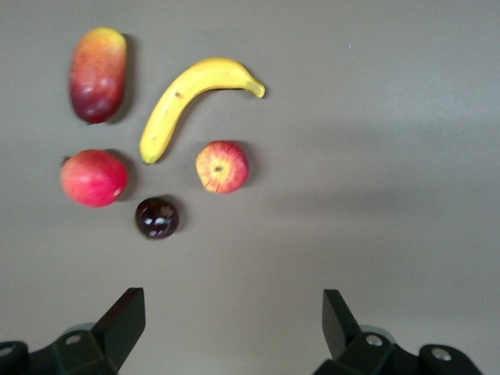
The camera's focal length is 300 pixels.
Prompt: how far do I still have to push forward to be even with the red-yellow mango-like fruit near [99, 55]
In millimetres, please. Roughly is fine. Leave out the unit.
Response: 221

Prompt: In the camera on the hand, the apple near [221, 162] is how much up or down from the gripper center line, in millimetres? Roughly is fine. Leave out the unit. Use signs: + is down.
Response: -79

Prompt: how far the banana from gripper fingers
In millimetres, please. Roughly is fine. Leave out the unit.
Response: 304

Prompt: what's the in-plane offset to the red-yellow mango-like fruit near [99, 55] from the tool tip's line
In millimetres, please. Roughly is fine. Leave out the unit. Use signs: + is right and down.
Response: -177, -209

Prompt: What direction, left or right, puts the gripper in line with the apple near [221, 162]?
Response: left

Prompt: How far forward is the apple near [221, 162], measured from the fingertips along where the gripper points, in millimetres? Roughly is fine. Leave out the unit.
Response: 219

